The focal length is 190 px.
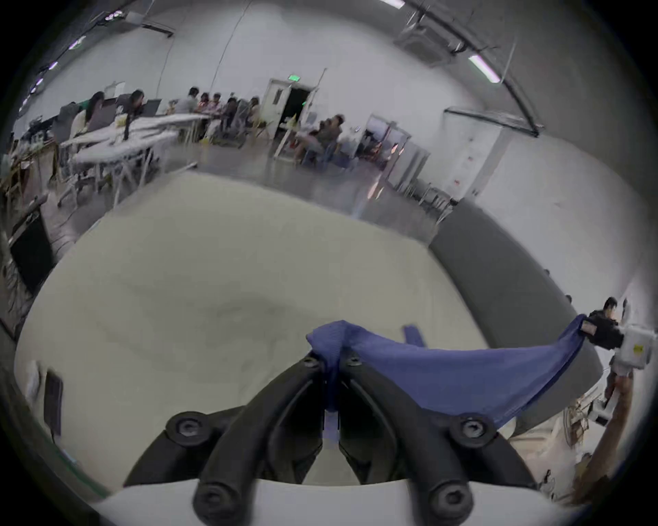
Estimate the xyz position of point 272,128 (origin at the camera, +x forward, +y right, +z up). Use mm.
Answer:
(5310, -1869, 4471)

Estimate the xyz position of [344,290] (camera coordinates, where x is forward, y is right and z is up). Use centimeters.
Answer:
(71.6, 5.8, -9.9)

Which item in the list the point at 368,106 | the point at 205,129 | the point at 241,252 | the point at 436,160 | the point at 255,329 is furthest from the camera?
the point at 436,160

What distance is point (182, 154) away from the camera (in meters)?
2.474

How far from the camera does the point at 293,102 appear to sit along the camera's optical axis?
15.806 ft

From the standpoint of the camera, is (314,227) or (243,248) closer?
(243,248)

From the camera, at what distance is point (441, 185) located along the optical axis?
6873 mm

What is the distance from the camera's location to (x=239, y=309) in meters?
0.491

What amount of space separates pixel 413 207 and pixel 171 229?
603.4 cm

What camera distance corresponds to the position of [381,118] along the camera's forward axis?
5.258 meters

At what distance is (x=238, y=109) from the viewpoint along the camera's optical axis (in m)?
2.894

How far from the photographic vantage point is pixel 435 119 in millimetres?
5129

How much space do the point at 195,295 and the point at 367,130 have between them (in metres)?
7.532

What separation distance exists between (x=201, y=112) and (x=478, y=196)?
9.005m

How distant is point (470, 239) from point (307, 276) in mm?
1095

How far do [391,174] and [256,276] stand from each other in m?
7.088

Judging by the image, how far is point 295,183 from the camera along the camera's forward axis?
2.979m

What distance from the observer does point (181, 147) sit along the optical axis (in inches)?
109.40

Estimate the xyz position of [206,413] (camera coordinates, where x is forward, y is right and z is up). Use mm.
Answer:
(266, -251, -306)

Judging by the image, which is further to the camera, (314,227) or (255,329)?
(314,227)

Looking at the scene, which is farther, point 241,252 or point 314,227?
point 314,227

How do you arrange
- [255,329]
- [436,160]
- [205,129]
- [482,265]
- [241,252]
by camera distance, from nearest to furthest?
1. [255,329]
2. [241,252]
3. [482,265]
4. [205,129]
5. [436,160]

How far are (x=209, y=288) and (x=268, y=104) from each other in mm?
6903
